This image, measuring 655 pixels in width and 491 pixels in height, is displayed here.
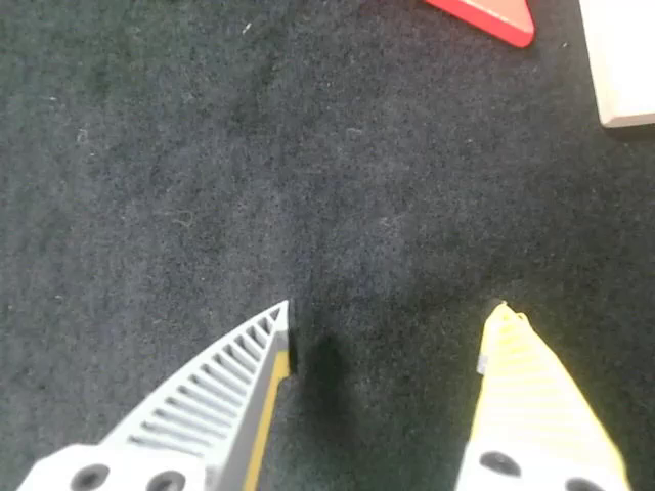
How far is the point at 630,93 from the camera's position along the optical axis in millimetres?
128

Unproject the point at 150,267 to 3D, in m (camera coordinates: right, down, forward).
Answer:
(-0.052, 0.009, 0.146)

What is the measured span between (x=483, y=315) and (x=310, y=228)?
0.184 ft

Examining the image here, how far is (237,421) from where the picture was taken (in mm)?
85

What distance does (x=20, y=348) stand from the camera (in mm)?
149

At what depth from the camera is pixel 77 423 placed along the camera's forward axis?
144 millimetres

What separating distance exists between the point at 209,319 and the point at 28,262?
6.4cm

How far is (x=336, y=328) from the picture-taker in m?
0.138

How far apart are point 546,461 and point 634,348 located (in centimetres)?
7.6

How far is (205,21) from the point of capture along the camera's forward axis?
0.504ft

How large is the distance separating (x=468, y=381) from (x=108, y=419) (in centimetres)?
10.8

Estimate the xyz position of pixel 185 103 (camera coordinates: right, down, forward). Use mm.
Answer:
(-42, -44, 151)

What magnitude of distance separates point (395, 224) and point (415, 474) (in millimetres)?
71

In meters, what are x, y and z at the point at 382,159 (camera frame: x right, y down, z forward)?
(0.020, -0.024, 0.141)

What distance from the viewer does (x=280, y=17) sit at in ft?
0.494

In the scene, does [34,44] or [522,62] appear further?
[34,44]

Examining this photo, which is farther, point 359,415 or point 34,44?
point 34,44

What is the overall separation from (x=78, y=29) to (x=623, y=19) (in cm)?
17.0

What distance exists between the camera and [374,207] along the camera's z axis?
0.140m

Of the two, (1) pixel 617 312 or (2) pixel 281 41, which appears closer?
(1) pixel 617 312

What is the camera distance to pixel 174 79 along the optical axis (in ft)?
0.500
